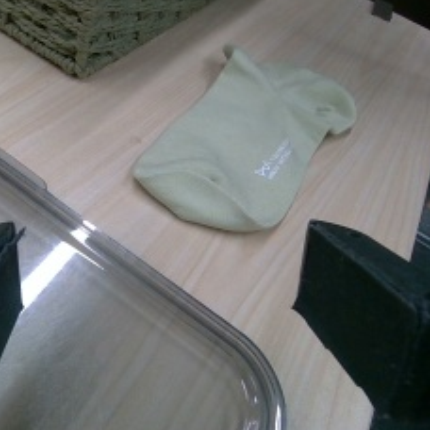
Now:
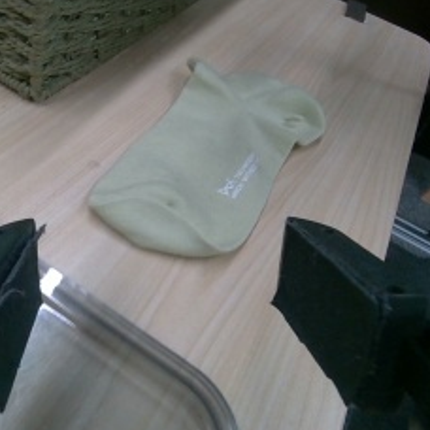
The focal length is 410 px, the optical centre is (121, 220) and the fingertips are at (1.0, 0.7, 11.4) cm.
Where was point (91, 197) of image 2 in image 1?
[135, 169]
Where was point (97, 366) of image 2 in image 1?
[145, 326]
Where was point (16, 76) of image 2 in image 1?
[60, 52]
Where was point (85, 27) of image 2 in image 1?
[130, 7]
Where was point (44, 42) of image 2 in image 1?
[94, 18]
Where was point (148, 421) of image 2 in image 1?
[194, 380]
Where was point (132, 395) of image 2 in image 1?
[180, 354]
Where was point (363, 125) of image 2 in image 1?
[391, 118]
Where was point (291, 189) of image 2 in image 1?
[323, 175]
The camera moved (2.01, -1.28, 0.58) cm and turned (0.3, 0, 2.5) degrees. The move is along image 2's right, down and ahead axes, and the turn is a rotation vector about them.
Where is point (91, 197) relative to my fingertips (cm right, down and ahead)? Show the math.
Match in image 1: (135, 169)
Lens distortion: small
Without the rotation = (135, 169) rotated by (-0.3, 0, -2.5) degrees = (133, 171)
Disparity in x = 133 - 91 = 42 px
Pixels from centre = 133 - 121 = 12 px
Depth = (focal length · move right - pixels from centre · move ahead) / disparity = (410 · 2.01 - 12 · 0.58) / 42 = (824.1 - 6.96) / 42 = 817.14 / 42 = 19.5 cm
Right of the camera = (x - centre x) · depth / focal length = (91 - 121) · 19.5 / 410 = -1.4 cm
Down from the camera = (y - centre y) · depth / focal length = (197 - 220) · 19.5 / 410 = -1.1 cm
Offset = (right, down, depth) - fingertips = (-1.4, -1.1, 19.5) - (1.0, 0.7, 11.4) = (-2.4, -1.8, 8.1) cm
Between the fingers? no
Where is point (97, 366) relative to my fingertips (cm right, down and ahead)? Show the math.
Match in image 1: (145, 326)
Lens distortion: small
Without the rotation = (145, 326) rotated by (-0.3, 0, -2.5) degrees = (150, 327)
Disparity in x = 150 - 97 = 53 px
Pixels from centre = 150 - 121 = 29 px
Depth = (focal length · move right - pixels from centre · move ahead) / disparity = (410 · 2.01 - 29 · 0.58) / 53 = (824.1 - 16.82) / 53 = 807.28 / 53 = 15.2 cm
Right of the camera = (x - centre x) · depth / focal length = (97 - 121) · 15.2 / 410 = -0.9 cm
Down from the camera = (y - centre y) · depth / focal length = (366 - 220) · 15.2 / 410 = 5.4 cm
Offset = (right, down, depth) - fingertips = (-0.9, 5.4, 15.2) - (1.0, 0.7, 11.4) = (-1.9, 4.7, 3.8) cm
Between the fingers? no
